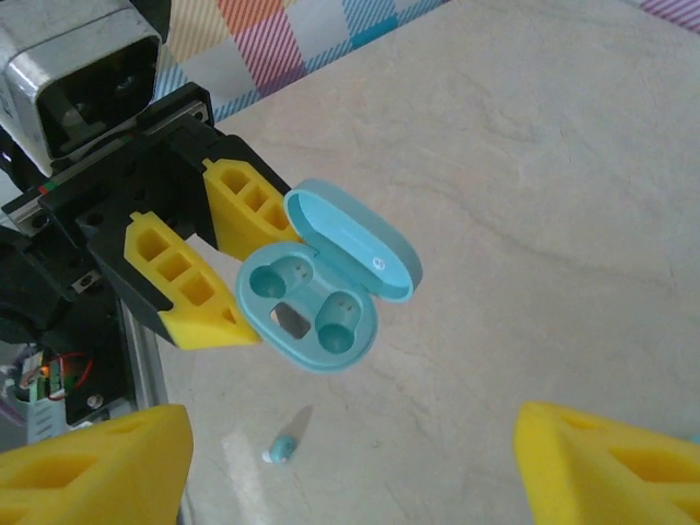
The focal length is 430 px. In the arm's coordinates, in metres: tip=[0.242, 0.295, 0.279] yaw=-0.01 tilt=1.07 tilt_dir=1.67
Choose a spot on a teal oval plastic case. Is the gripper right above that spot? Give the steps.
Teal oval plastic case: pixel (302, 294)
Going straight down, the gripper lands at: (428, 517)
Error right in the picture: about -0.028 m
Error up in the picture: about 0.061 m
Picture right, in the arm's axes = (cos(yaw), sin(yaw)) = (cos(-0.01), sin(-0.01)) = (1.000, -0.010)
Picture up, in the arm's axes = (-sin(yaw), cos(yaw)) = (0.010, 1.000)
Move = error right * picture right + error up * picture up = -0.028 * (1.000, -0.010) + 0.061 * (0.010, 1.000) = (-0.027, 0.061) m
Target = tip + move = (0.242, 0.295) + (-0.027, 0.061) = (0.215, 0.356) m
Length of the move = sqrt((-0.027)^2 + 0.061^2) = 0.067 m
Lined up (within 0.02 m)? 0.067 >= 0.02, so no
